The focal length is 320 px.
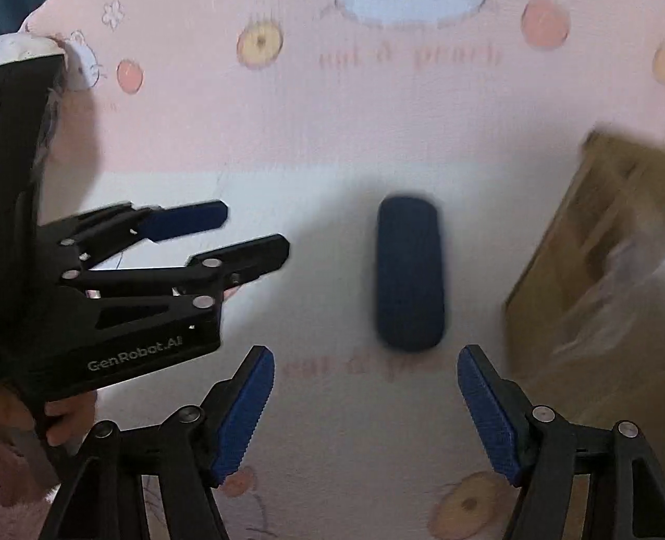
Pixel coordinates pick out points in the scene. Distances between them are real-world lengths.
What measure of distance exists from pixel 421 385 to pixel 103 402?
0.321 m

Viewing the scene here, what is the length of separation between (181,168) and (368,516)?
1.553ft

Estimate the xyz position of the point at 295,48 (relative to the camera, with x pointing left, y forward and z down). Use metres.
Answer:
(0.052, 0.322, -0.268)

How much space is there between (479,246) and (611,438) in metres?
0.251

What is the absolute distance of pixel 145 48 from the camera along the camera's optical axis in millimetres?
342

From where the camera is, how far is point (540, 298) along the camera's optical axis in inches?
7.26

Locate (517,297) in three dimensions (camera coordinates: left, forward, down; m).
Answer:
(-0.148, 0.227, 0.023)

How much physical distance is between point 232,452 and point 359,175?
330 millimetres

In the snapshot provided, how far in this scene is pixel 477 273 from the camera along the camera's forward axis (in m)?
0.274

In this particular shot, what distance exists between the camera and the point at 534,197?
1.001ft

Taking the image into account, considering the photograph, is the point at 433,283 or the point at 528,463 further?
the point at 433,283

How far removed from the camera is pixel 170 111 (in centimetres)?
40.0

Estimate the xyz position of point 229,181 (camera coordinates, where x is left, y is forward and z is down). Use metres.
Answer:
(0.132, 0.383, -0.111)

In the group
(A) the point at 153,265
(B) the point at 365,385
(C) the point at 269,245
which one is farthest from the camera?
(A) the point at 153,265

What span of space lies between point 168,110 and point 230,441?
0.489 meters

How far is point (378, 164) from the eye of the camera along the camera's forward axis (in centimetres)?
36.5

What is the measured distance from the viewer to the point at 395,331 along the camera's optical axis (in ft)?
0.833

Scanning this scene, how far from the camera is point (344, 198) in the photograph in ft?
1.119

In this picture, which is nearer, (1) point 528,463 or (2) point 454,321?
(1) point 528,463

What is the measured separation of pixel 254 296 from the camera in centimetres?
29.7

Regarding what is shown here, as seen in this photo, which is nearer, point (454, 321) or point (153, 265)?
point (454, 321)

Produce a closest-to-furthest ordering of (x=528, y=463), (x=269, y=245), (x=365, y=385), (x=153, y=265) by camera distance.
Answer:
(x=528, y=463), (x=269, y=245), (x=365, y=385), (x=153, y=265)

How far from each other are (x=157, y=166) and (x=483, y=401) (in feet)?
1.730
